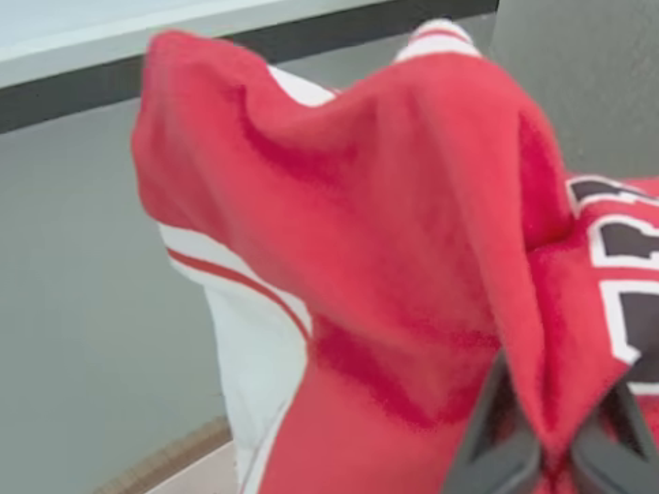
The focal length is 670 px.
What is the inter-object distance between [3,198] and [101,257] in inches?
3.58

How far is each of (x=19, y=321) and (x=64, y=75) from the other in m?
0.207

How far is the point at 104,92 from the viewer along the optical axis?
2.104 feet

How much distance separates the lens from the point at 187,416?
0.476 meters

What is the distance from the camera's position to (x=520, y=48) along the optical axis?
0.453 m

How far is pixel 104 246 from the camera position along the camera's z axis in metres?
0.562

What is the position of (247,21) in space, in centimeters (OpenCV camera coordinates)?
(-6.5, -19.5, 64.0)

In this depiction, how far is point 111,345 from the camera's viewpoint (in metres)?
0.510

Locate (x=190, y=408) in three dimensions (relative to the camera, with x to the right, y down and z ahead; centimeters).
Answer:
(-8.8, 10.8, 48.0)

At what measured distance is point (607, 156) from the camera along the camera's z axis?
1.326 ft

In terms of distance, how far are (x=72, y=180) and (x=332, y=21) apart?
0.272 metres

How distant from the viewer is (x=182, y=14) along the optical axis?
0.612 m

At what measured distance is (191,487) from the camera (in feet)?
1.067

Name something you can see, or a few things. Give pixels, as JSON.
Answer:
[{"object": "clothing", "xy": [389, 235]}]
